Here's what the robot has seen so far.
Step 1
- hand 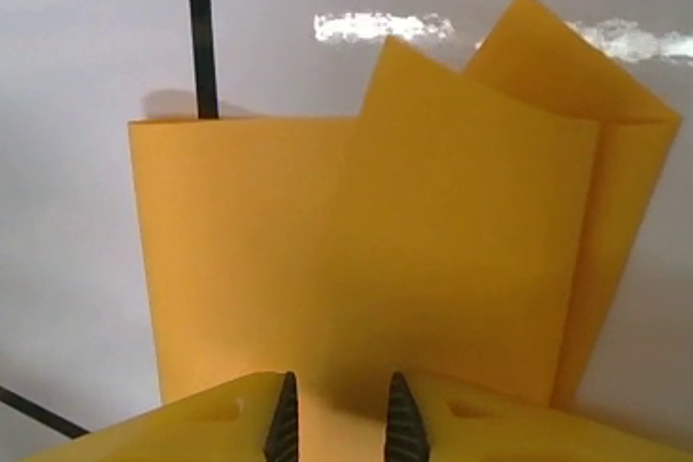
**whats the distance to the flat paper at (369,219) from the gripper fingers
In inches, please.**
1.0 in

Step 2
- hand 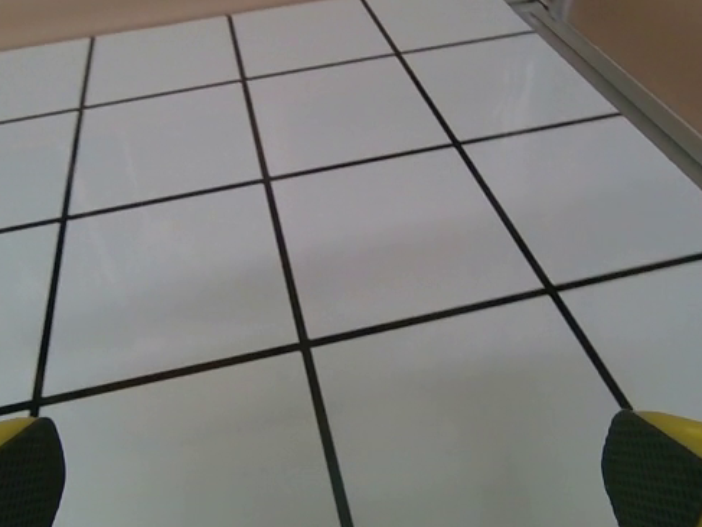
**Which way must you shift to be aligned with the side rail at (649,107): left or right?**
right

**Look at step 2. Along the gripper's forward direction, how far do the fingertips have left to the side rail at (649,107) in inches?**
10.4 in

